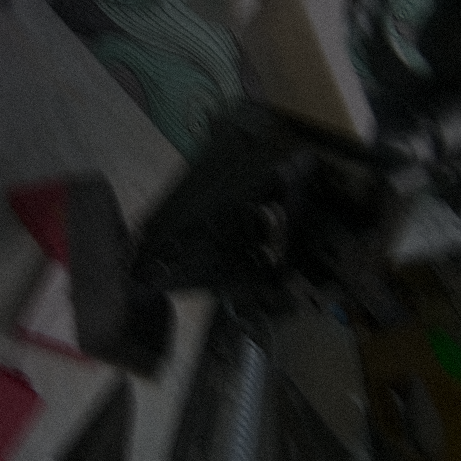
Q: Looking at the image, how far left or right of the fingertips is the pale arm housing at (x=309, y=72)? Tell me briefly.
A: 37 millimetres to the right or so.
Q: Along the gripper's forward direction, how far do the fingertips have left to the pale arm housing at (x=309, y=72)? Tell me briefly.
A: Still 40 millimetres.
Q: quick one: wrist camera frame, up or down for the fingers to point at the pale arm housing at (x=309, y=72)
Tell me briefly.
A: I'd say up.
